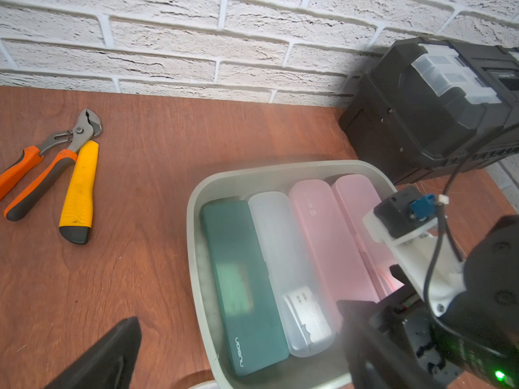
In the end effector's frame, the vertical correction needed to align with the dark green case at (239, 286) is 13 centimeters down.
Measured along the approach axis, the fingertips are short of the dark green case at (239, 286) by 14 centimeters.
